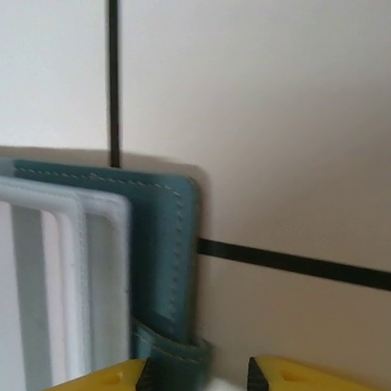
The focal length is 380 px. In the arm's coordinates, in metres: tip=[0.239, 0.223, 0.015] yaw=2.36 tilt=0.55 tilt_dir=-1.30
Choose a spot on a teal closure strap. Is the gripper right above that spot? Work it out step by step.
Teal closure strap: at (174, 368)
Where the gripper would land: (201, 378)
Offset right in the image ≈ -0.006 m
Offset up in the image ≈ 0.003 m
Image right, in the arm's axes = (cos(yaw), sin(yaw)) = (cos(2.36), sin(2.36)) = (-0.710, 0.704)
Image up, in the arm's axes = (-sin(yaw), cos(yaw)) = (-0.704, -0.710)
Move = offset right * image right + offset up * image up = -0.006 * (-0.710, 0.704) + 0.003 * (-0.704, -0.710) = (0.002, -0.006) m
Goal = tip + move = (0.239, 0.223) + (0.002, -0.006) = (0.241, 0.217) m
Distance to move = sqrt(0.002^2 + (-0.006)^2) = 0.006 m
Lined up (within 0.02 m)? 0.006 < 0.02, so yes
